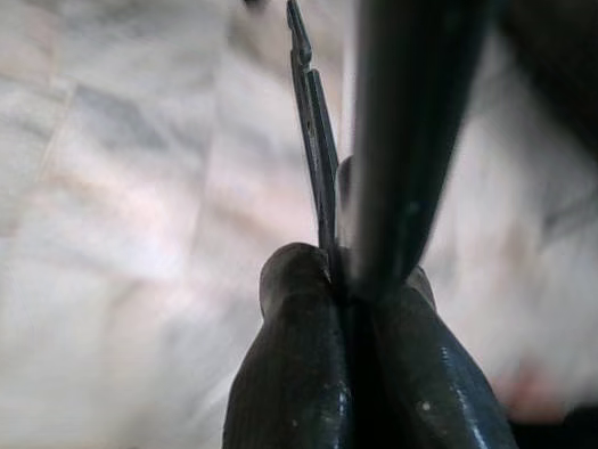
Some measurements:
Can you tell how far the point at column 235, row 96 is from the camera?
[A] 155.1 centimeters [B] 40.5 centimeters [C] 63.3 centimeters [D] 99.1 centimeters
D
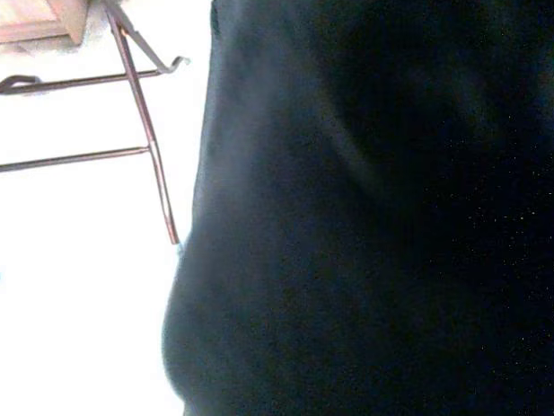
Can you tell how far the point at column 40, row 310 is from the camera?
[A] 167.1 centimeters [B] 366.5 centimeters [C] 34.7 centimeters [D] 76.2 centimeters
D
